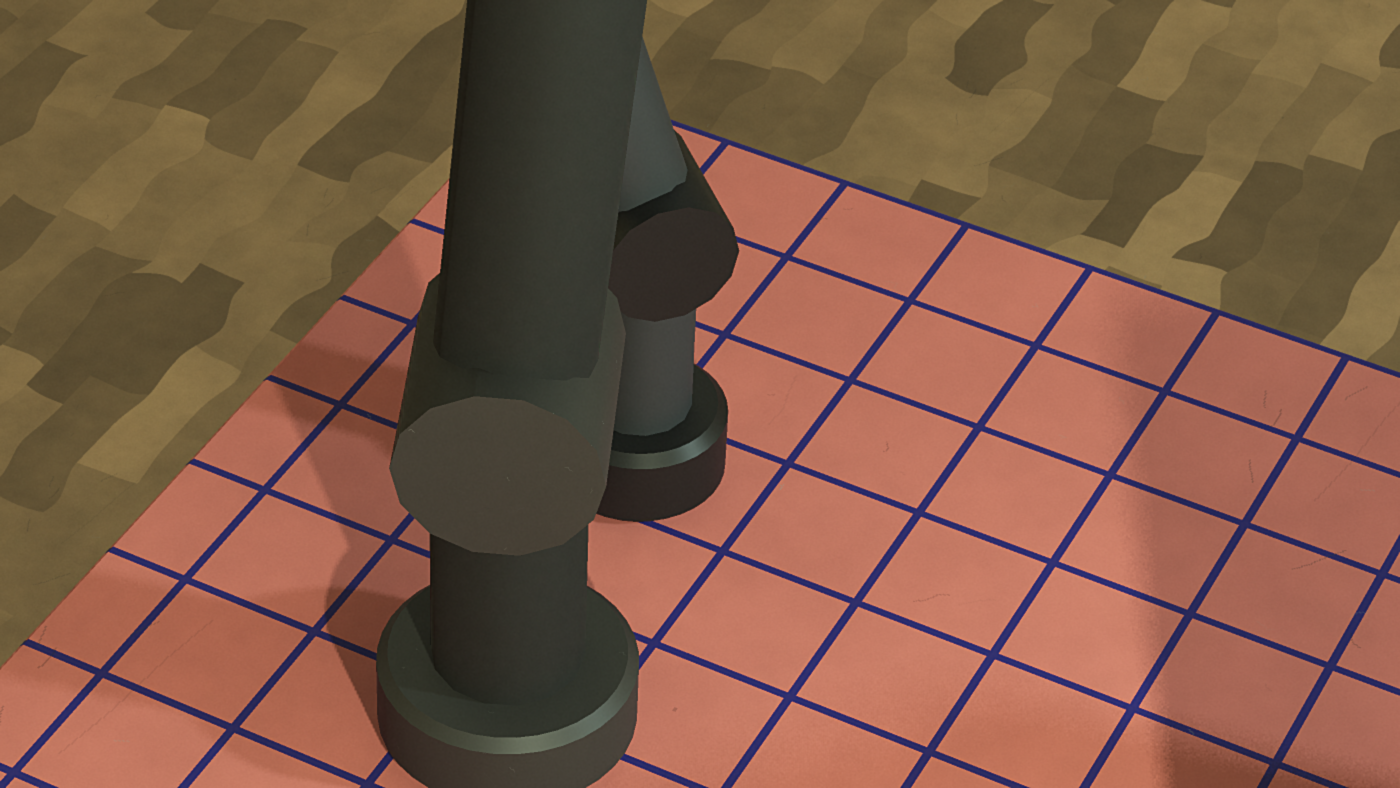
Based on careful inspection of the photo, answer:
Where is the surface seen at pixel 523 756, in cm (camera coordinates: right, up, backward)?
(-6.1, -12.5, -139.7)

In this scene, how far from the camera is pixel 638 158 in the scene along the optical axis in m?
1.423

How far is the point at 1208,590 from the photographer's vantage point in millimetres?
1513

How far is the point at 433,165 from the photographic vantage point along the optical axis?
2.814 metres

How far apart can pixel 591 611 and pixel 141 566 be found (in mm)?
179

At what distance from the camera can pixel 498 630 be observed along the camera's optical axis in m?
1.383

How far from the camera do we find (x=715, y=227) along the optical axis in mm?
1445

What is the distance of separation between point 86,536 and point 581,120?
52.90 inches

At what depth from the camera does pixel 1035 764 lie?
56.84 inches

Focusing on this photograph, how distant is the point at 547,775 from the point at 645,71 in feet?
0.813

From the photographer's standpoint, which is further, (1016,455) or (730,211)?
(730,211)

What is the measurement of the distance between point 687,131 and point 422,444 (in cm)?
42.6

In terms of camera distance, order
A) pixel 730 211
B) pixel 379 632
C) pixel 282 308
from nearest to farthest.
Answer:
pixel 379 632 < pixel 730 211 < pixel 282 308

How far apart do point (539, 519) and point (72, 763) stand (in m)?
0.214

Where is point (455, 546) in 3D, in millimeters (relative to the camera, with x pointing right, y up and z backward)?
(-83, -52, -1365)

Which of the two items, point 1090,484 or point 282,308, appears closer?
point 1090,484

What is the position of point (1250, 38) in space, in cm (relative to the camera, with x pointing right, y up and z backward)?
(40.4, 26.1, -296.0)

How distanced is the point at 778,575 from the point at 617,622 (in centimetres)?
9.3

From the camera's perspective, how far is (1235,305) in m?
2.733

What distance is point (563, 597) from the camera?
1384 mm

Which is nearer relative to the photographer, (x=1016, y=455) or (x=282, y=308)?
(x=1016, y=455)

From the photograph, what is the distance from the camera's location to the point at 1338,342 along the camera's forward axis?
2.708 metres

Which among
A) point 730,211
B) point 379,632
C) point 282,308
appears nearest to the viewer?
point 379,632
